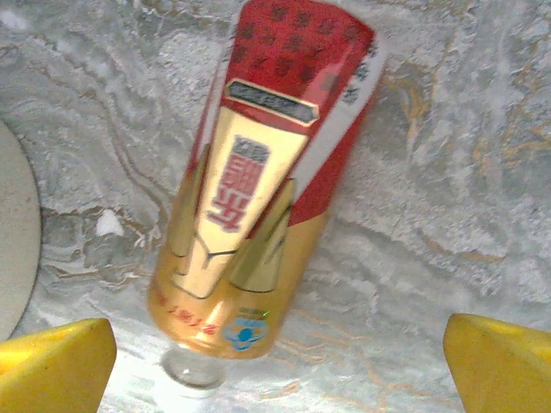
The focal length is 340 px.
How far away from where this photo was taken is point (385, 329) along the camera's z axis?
0.559ft

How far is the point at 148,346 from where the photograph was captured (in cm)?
20.8

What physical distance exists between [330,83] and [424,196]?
0.278 ft

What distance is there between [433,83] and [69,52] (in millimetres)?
241

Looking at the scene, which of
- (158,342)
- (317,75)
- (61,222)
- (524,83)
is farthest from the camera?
(61,222)

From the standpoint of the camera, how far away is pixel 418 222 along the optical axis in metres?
0.168

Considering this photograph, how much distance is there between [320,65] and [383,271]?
0.107 meters

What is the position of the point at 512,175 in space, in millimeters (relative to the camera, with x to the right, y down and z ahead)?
(112, -15, 158)

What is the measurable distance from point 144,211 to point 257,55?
0.133m

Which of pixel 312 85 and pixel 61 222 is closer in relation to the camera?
pixel 312 85

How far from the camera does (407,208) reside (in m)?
0.170

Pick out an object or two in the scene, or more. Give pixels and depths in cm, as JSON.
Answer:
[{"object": "red-and-gold bottle", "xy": [259, 190], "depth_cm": 12.1}]

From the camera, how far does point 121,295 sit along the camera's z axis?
0.704 ft

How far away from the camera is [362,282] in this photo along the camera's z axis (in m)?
0.174

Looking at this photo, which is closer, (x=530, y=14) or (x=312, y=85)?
(x=312, y=85)

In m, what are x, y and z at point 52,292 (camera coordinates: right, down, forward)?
(-0.155, 0.060, 0.230)

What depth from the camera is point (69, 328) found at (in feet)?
0.274

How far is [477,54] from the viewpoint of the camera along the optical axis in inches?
6.45
